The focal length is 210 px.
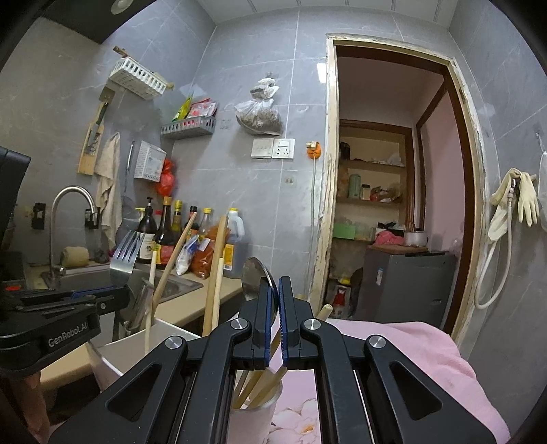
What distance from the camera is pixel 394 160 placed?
5.856 ft

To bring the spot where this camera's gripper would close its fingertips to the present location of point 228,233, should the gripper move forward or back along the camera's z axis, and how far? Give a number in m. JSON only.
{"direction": "forward", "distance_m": 0.608}

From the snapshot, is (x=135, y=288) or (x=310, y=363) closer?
(x=310, y=363)

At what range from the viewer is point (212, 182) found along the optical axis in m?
0.86

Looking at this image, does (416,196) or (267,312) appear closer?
(267,312)

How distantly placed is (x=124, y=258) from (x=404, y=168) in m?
2.26

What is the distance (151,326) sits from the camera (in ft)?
0.49

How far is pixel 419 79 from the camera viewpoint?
3.629ft

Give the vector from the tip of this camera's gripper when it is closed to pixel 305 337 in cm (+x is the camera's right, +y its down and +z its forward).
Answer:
(1.2, 0.7, -5.4)

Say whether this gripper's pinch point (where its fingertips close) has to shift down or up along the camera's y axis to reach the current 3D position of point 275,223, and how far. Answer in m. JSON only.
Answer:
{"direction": "up", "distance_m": 0.054}

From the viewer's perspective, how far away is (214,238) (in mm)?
725

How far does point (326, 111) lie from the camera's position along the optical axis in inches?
29.01

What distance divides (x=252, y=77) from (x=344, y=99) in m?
1.49

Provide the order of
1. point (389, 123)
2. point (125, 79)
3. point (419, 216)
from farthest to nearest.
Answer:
1. point (389, 123)
2. point (419, 216)
3. point (125, 79)

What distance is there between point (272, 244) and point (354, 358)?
2.380 ft

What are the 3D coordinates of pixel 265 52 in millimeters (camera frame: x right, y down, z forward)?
(-32, -911, 810)

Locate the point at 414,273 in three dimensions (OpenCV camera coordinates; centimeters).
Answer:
(77.9, 24.5, 93.3)

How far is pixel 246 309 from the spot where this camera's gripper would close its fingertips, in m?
0.04

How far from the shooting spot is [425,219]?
148.1cm

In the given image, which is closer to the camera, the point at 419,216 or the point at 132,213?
the point at 132,213

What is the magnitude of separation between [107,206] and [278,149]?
0.69 meters

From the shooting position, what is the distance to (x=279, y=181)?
78.3 cm

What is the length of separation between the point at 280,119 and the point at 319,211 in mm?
396

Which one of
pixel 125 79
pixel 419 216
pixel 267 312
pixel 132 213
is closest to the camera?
pixel 267 312

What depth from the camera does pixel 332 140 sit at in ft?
2.42

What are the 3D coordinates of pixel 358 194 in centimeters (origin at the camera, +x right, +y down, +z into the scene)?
(84.6, -32.2, 190.5)

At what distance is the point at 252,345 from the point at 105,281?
73.0 cm
